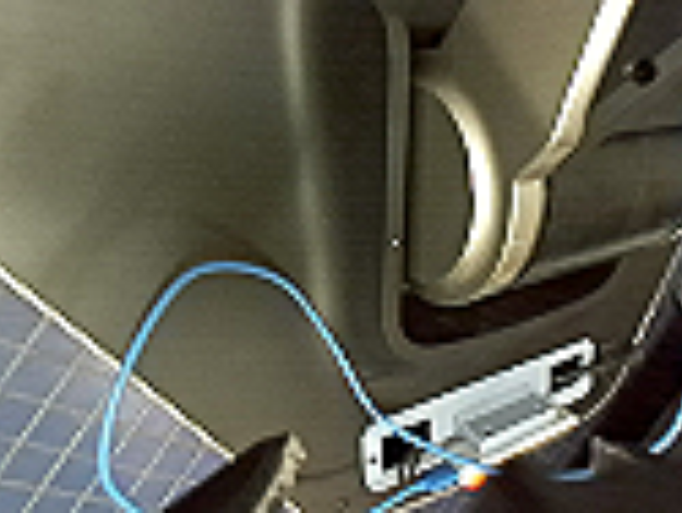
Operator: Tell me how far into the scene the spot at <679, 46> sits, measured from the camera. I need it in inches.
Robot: Approximately 6.0 inches
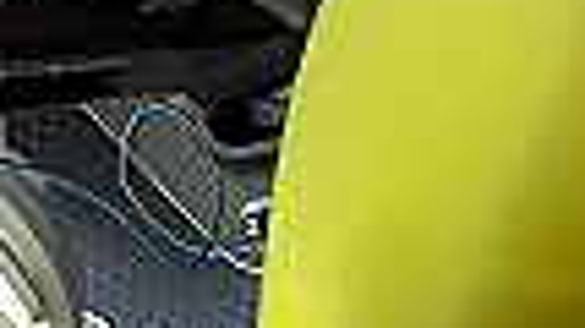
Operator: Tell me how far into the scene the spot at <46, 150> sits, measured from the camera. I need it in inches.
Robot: Approximately 31.3 inches
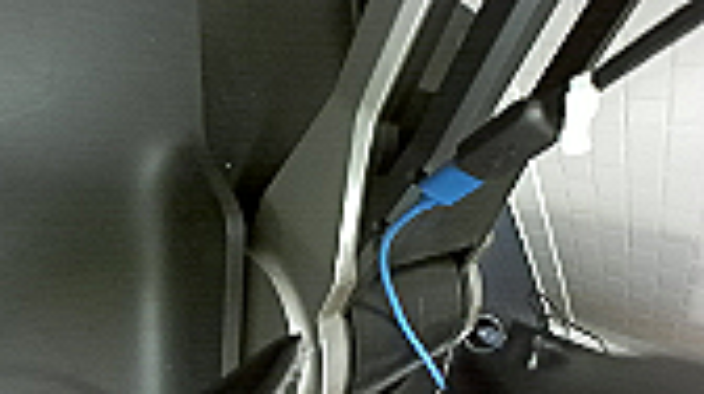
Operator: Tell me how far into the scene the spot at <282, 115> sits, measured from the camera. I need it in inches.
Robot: Approximately 12.4 inches
